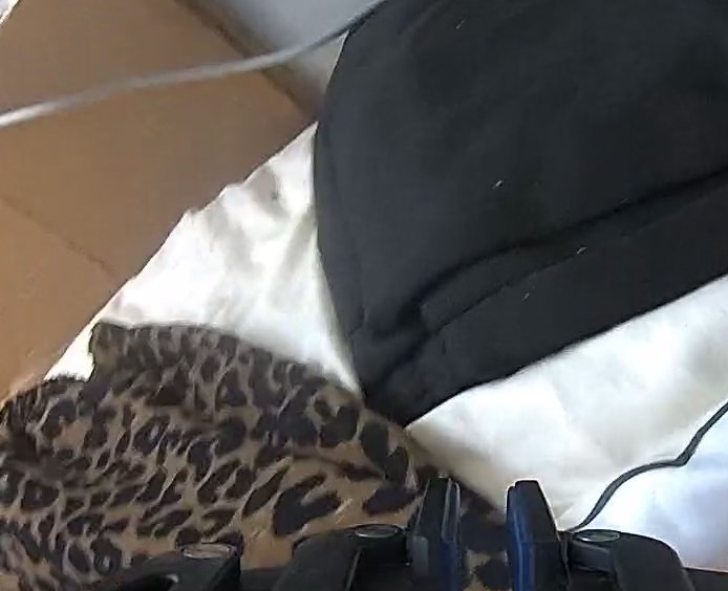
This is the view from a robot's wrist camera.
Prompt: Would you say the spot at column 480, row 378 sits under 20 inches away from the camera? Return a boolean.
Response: True

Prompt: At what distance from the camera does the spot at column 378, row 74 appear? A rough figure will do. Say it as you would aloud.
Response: Fifteen inches.

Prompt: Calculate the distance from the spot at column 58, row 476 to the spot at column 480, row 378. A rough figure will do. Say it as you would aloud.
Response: Nine inches.

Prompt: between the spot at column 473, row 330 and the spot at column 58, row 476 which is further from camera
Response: The spot at column 58, row 476.

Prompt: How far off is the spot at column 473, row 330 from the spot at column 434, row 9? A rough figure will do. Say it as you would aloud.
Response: Seven inches.

